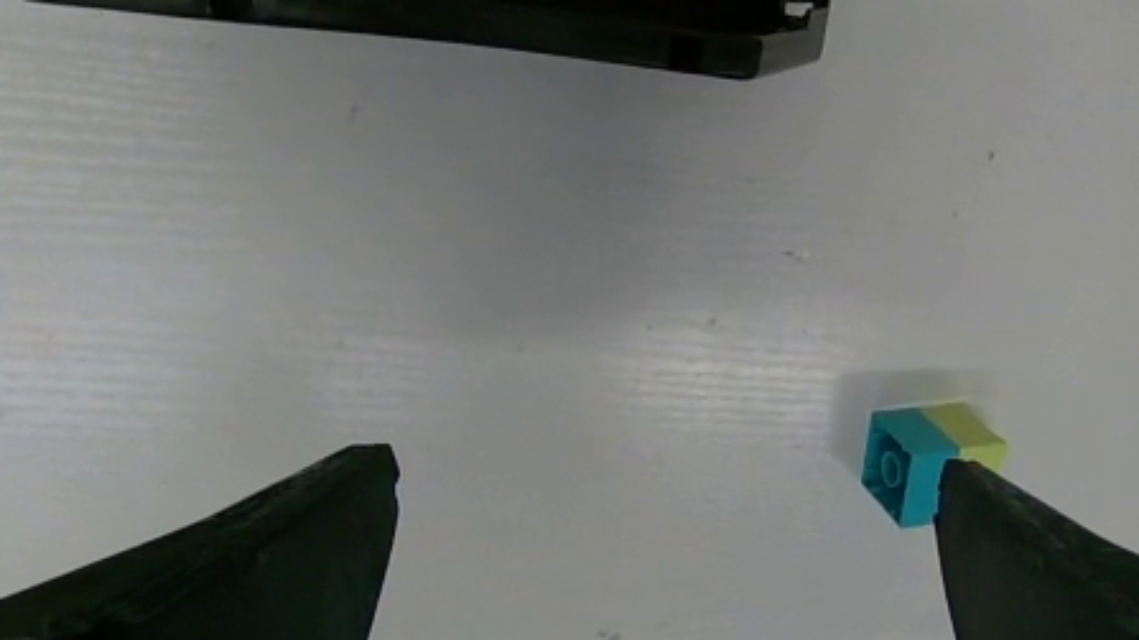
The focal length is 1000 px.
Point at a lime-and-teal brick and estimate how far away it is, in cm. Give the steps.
Pixel: (913, 442)
Opposite edges: (872, 491), (974, 414)
Apparent size = sqrt((974 - 872)^2 + (491 - 414)^2) = 128 px
Physical size ≈ 4.8 cm
Distance from the camera = focal length * physical size / apparent size = 1000 * 4.8 / 128 = 37.5 cm
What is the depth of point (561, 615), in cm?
36.8
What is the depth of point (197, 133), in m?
0.262
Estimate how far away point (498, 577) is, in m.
0.352
